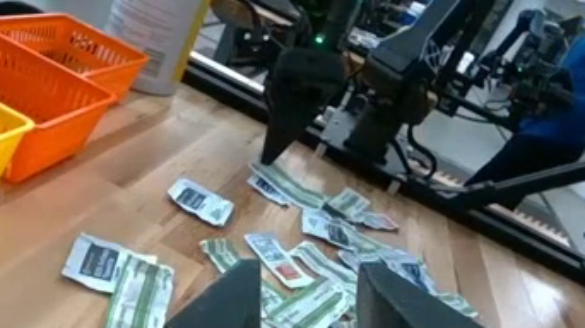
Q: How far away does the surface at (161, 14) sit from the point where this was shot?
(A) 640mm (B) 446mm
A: A
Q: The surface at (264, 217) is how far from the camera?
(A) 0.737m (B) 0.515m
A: B
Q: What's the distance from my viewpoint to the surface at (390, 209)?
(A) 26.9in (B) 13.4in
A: A
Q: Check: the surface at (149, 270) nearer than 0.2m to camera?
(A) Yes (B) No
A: B
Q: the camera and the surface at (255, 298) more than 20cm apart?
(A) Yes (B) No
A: B
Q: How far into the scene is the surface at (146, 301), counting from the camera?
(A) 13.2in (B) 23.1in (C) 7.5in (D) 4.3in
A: A
